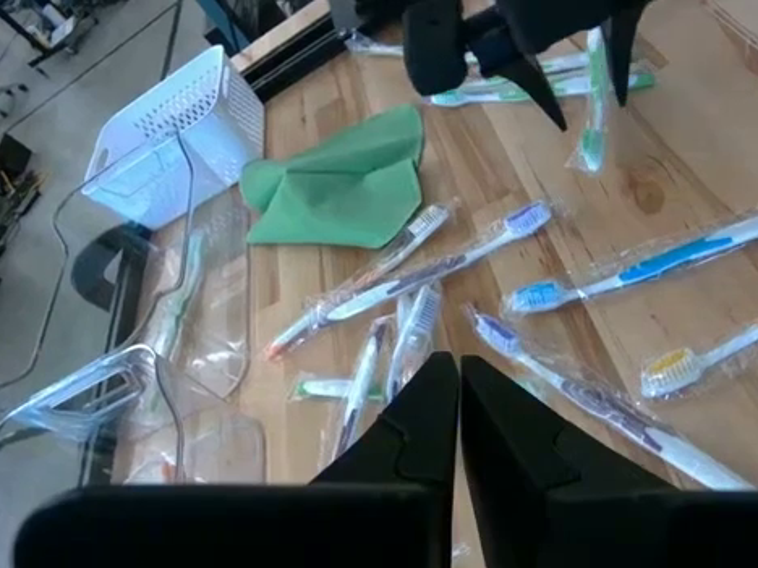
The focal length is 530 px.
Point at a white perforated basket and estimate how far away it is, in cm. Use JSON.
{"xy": [193, 99], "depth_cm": 62.6}
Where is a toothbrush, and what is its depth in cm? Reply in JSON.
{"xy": [604, 405], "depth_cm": 27.2}
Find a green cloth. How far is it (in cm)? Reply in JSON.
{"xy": [334, 196], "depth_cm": 45.0}
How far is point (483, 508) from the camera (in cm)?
8.6
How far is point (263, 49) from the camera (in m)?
0.72
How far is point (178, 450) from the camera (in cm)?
40.2
